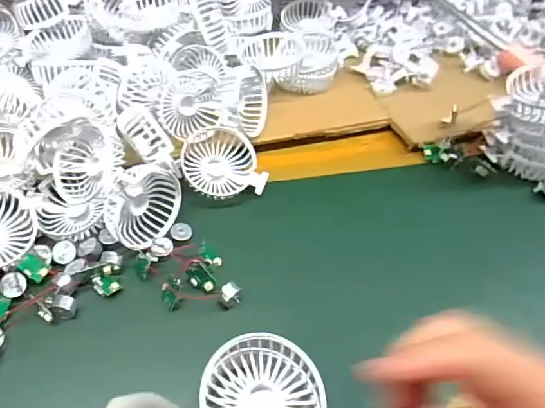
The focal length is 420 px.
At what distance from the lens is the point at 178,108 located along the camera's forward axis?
1.688 feet

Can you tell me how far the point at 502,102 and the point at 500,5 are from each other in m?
0.363

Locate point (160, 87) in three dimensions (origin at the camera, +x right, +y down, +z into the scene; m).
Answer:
(-0.144, -0.150, 0.511)

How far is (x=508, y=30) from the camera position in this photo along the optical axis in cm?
79.0

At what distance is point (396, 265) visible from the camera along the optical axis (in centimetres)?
61.3

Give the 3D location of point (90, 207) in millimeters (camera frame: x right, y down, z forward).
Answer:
(-208, 4, 447)

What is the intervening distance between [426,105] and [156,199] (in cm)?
47.9

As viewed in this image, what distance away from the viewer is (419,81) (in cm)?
67.3

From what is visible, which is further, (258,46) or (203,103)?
(258,46)

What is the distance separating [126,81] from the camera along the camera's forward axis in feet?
1.587

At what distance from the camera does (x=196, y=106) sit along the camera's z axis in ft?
1.726

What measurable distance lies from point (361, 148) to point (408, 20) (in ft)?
0.981

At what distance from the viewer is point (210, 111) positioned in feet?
1.744

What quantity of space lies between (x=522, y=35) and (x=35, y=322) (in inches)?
35.10

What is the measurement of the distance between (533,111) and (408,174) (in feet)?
0.491

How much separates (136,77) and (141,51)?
5.2 cm

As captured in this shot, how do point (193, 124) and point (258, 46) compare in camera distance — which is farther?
point (258, 46)

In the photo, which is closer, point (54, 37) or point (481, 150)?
point (54, 37)

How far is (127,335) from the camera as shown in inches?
15.37

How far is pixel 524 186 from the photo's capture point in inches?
23.52

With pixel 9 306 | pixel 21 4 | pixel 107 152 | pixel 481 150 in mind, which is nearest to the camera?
pixel 9 306

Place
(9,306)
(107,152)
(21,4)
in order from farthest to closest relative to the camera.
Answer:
1. (21,4)
2. (107,152)
3. (9,306)

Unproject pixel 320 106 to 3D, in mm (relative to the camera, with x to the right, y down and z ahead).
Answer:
(65, -145, 627)
